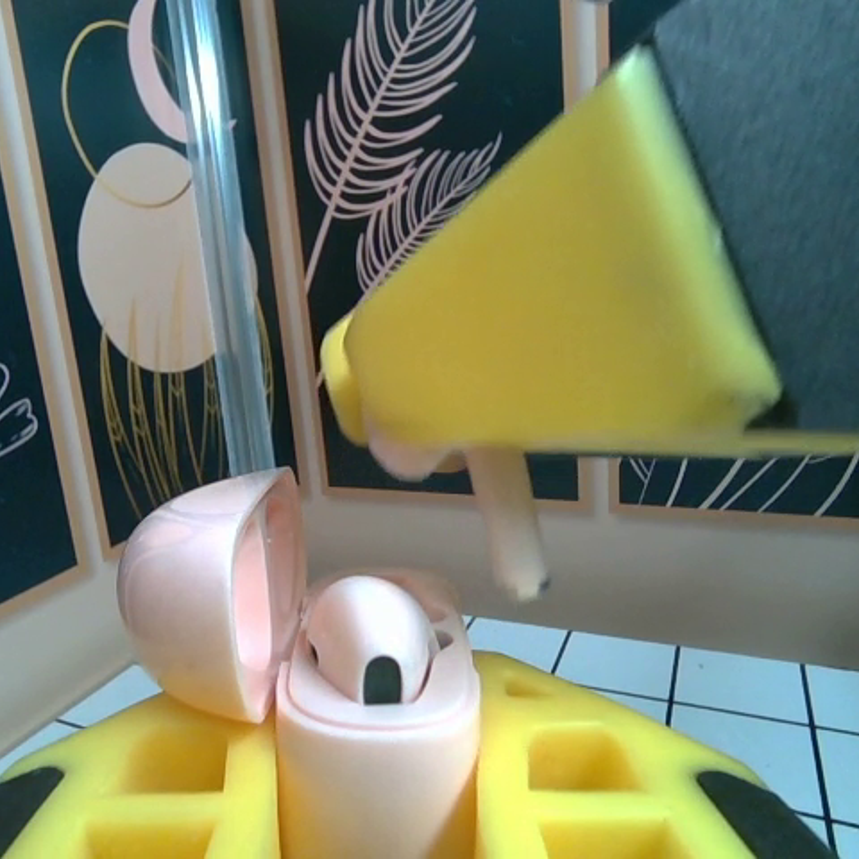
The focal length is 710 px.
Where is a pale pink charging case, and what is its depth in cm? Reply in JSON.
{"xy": [374, 777], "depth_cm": 6.2}
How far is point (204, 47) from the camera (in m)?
0.800
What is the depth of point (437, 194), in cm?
74.1
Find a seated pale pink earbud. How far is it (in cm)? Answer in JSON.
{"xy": [369, 634], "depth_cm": 6.8}
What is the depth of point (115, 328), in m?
0.735
